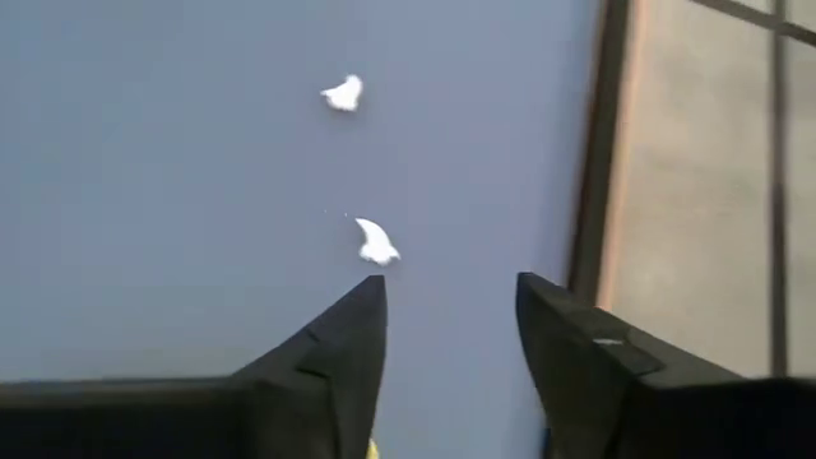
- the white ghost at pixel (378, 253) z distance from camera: 28.4 centimeters
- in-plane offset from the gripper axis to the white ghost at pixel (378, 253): 3.1 centimeters to the left, then 6.0 centimeters down
